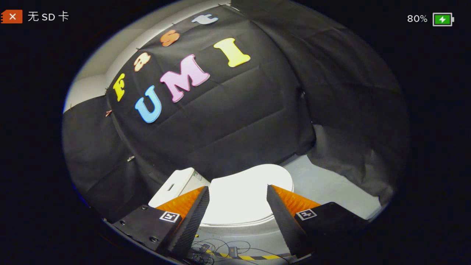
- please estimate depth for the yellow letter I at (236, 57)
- 0.642 m
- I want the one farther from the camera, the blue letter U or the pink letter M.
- the blue letter U
